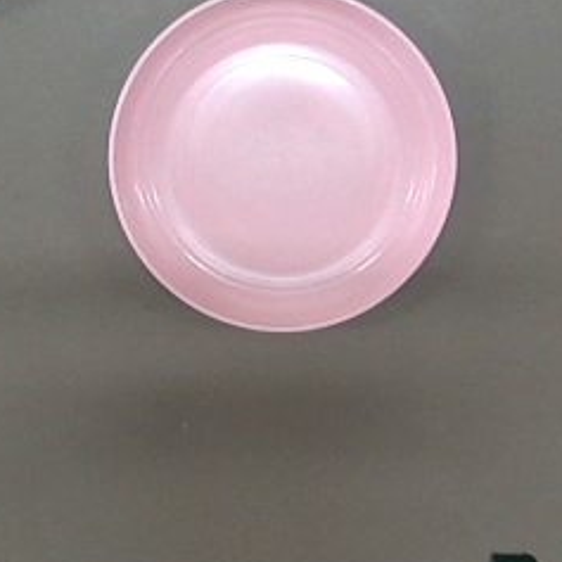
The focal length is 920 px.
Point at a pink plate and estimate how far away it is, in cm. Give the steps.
Position in the image: (283, 129)
Endpoints: (110, 158), (456, 158)
Span in pixels = 456 − 110 = 346 px
Physical span ≈ 19.5 cm
Depth = focal length × physical span ÷ span in pixels = 920 × 19.5 ÷ 346 = 51.8 cm
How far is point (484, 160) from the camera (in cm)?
54.3
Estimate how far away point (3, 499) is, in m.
0.573
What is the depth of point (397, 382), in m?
0.563
